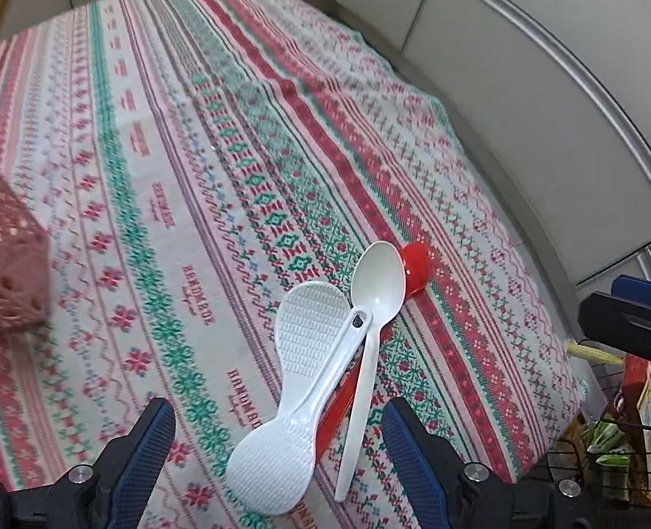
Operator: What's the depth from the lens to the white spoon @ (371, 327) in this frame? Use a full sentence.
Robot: From the viewpoint of this photo, the white spoon @ (371, 327) is 21.2 centimeters away.
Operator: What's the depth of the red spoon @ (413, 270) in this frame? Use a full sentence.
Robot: From the viewpoint of this photo, the red spoon @ (413, 270) is 23.8 centimeters away.
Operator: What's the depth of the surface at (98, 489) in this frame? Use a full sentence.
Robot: From the viewpoint of this photo, the surface at (98, 489) is 5.6 centimeters away.
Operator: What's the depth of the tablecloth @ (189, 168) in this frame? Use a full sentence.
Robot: From the viewpoint of this photo, the tablecloth @ (189, 168) is 23.9 centimeters away.
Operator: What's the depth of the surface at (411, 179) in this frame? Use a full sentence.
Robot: From the viewpoint of this photo, the surface at (411, 179) is 28.6 centimeters away.
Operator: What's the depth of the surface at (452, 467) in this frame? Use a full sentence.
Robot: From the viewpoint of this photo, the surface at (452, 467) is 7.6 centimeters away.
